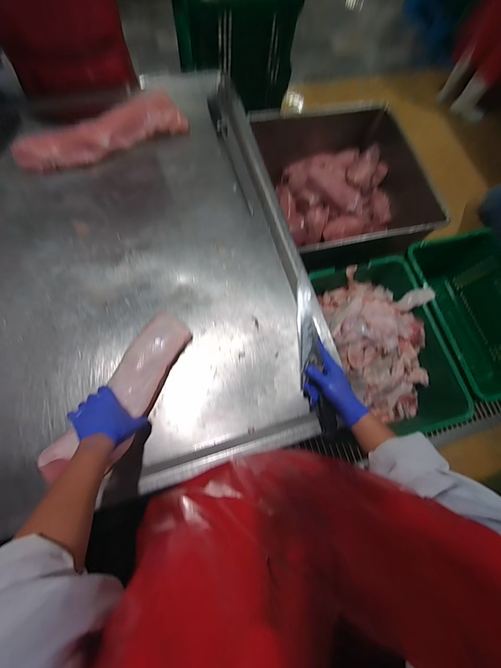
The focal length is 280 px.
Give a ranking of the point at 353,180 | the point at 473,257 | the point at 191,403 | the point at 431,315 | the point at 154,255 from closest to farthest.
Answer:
the point at 191,403
the point at 154,255
the point at 431,315
the point at 473,257
the point at 353,180

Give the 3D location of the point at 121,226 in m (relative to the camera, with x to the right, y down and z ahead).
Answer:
(-0.352, -0.294, 0.759)

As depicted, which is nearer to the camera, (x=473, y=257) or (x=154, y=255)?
(x=154, y=255)

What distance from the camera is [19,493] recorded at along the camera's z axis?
0.588m

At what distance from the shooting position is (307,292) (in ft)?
2.021

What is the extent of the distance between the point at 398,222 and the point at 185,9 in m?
1.177

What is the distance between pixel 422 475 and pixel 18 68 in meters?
1.447

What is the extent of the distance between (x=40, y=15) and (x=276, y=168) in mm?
958

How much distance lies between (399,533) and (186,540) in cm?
19.2

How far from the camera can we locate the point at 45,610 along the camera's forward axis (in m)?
0.235

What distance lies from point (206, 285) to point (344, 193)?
3.004ft

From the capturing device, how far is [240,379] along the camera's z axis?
661 mm

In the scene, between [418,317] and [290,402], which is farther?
[418,317]

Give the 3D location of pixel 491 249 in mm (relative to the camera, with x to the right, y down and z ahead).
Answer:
(876, -308, 1010)

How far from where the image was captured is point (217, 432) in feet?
2.036

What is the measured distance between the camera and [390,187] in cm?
133.7

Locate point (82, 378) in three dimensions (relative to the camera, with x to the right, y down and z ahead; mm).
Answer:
(-388, 103, 640)

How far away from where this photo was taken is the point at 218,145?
33.11 inches

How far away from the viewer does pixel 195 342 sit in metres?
0.679

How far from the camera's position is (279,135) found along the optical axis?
1.308m

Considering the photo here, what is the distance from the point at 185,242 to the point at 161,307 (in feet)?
0.644

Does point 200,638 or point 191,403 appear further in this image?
point 191,403

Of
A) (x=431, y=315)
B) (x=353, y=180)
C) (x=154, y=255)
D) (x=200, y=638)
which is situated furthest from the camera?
(x=353, y=180)
